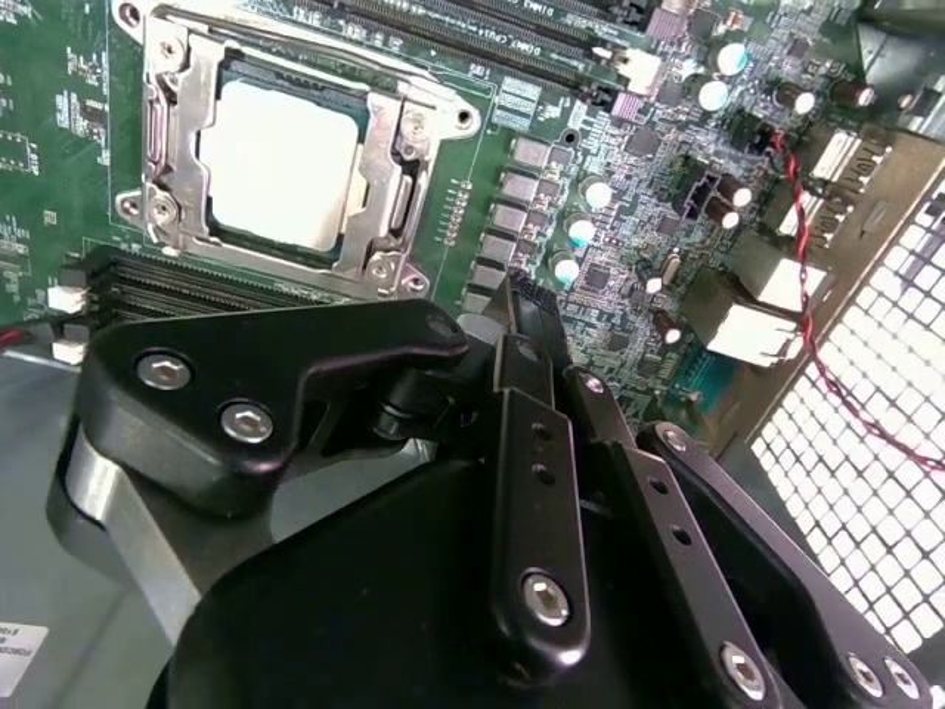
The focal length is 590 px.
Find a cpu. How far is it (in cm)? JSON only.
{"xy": [282, 161], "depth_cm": 16.9}
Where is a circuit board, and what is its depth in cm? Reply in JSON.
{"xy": [52, 105], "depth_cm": 16.9}
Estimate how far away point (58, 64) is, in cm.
16.3
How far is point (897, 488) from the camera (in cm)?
13.6
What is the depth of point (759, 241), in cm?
17.8
